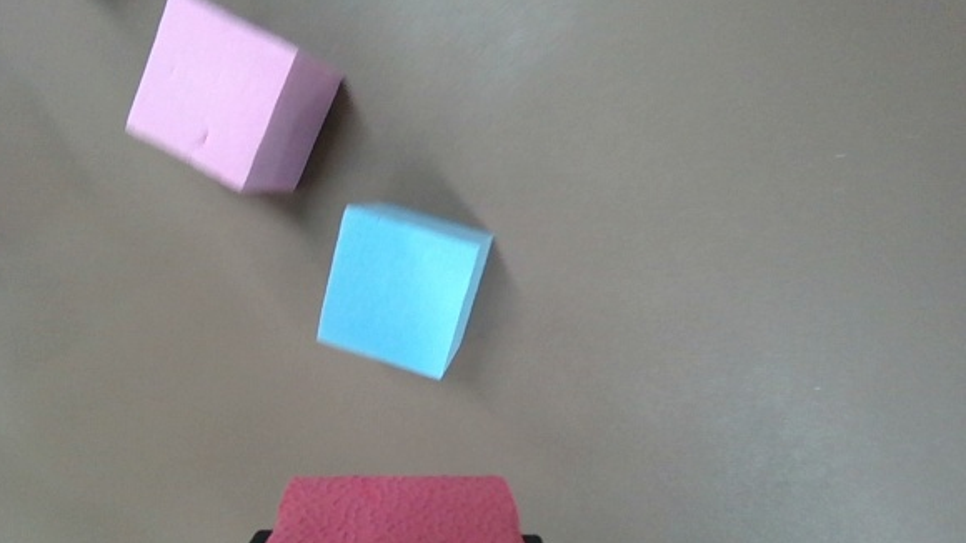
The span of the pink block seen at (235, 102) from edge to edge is 0.08 m.
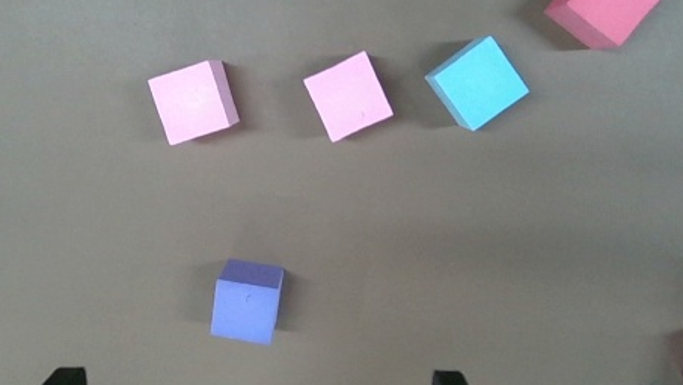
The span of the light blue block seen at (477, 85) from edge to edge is 0.07 m.
